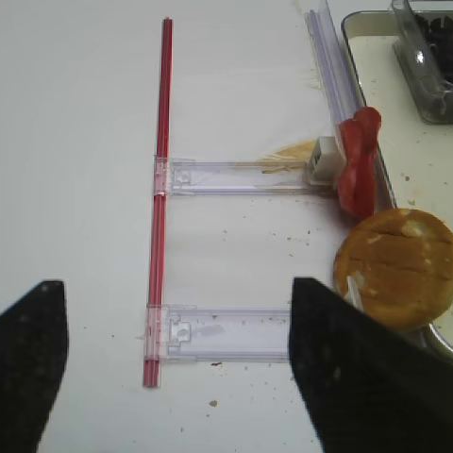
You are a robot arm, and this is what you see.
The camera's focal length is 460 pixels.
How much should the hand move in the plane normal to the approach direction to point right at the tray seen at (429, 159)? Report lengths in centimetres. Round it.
21 to the right; 3 down
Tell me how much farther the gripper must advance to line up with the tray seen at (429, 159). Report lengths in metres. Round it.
0.26
